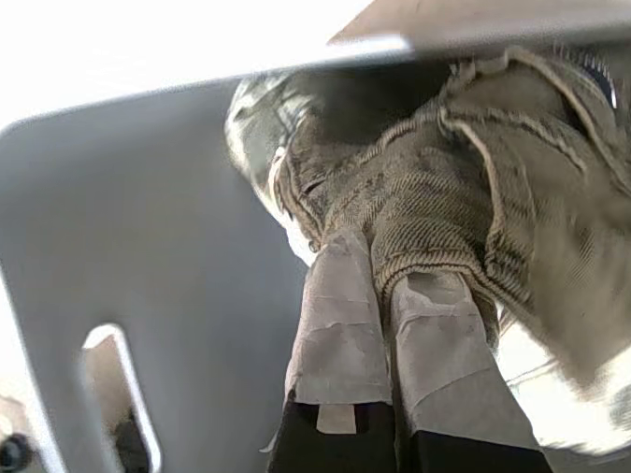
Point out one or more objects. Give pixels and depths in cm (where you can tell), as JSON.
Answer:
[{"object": "clothes", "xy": [551, 192]}, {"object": "basket wall", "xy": [148, 237], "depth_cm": 26.2}]

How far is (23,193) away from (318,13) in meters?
0.294

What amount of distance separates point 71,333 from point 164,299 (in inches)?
2.06

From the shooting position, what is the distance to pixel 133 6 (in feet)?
1.548

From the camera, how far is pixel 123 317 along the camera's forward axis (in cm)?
24.5

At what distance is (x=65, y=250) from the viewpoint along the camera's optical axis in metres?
0.221

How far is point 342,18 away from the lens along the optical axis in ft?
1.432

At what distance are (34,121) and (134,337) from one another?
9.5 cm

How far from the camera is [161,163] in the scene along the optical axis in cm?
26.6

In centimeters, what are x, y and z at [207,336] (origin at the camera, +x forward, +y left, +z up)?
(30.8, 5.6, -5.1)

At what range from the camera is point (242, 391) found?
0.333m

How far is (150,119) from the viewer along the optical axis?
0.839ft

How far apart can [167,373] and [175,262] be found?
0.175 ft

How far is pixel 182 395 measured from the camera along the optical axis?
29.4 centimetres

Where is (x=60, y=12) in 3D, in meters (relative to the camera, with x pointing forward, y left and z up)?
(0.488, 0.201, 0.176)

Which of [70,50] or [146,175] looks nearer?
[146,175]

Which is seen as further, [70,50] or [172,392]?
[70,50]

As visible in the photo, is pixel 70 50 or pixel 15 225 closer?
pixel 15 225
